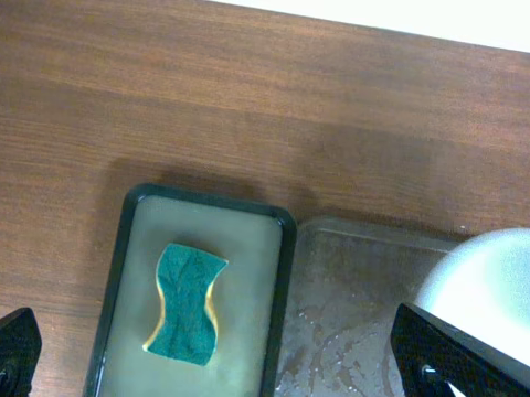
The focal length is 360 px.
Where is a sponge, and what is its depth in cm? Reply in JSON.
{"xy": [181, 341], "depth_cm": 36.9}
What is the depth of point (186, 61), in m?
0.467
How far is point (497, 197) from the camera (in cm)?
46.2
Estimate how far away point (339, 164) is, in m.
0.455
